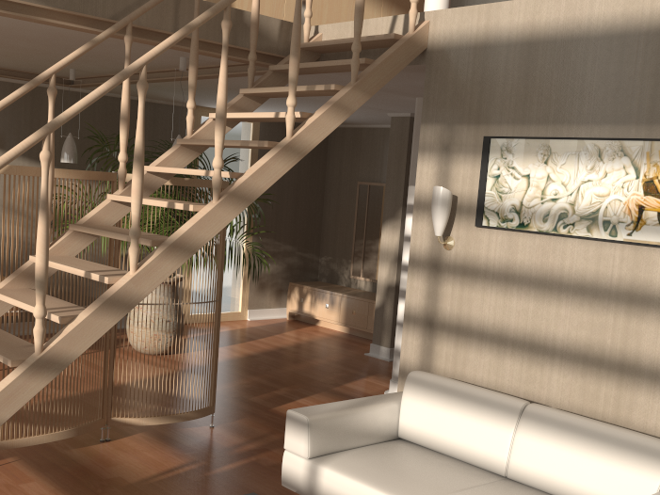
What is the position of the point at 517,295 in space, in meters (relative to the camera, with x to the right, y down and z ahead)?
(0.98, 0.25, 4.36)

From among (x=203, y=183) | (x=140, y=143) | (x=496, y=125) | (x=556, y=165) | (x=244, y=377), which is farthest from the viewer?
(x=244, y=377)

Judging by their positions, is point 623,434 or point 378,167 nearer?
point 623,434

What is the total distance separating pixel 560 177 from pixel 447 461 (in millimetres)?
1511

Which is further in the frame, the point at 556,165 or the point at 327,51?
the point at 327,51

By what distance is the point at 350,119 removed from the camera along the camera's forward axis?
9.37 m

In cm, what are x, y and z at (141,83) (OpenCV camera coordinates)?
(-82, -71, 368)

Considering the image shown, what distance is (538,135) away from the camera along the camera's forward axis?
4.28 meters

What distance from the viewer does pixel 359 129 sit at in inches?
396

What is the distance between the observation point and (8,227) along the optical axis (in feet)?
14.6

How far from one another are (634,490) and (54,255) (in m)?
3.07

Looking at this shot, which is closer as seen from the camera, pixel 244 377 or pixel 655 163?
pixel 655 163

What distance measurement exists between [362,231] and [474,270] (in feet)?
17.8

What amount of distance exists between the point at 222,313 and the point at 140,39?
522 centimetres

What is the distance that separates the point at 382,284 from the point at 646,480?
16.5ft

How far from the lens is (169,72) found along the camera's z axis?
680 centimetres

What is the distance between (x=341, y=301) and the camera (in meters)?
9.42

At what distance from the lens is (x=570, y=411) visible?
13.5 ft

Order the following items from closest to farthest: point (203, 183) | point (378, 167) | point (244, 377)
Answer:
1. point (203, 183)
2. point (244, 377)
3. point (378, 167)

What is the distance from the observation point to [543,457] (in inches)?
144

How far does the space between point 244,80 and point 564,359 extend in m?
3.42

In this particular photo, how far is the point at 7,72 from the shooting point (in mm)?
7695

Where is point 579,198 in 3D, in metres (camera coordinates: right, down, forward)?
(1.22, -0.24, 4.08)
